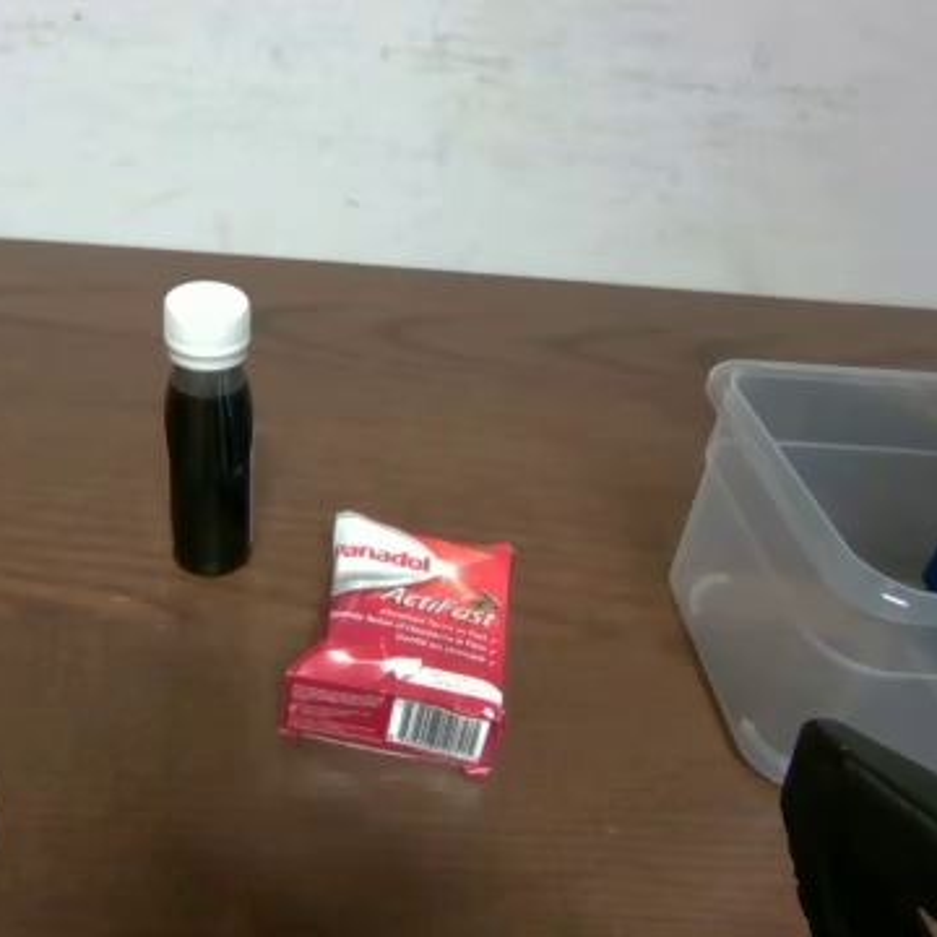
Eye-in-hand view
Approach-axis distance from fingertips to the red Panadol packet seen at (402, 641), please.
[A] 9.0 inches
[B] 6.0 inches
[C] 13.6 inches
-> [B] 6.0 inches
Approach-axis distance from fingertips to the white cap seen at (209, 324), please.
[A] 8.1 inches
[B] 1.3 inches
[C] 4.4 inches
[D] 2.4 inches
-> [A] 8.1 inches
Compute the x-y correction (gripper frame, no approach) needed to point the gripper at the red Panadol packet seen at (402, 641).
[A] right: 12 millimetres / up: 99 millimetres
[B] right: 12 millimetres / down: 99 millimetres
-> [B] right: 12 millimetres / down: 99 millimetres
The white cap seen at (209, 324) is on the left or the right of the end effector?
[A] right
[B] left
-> [B] left
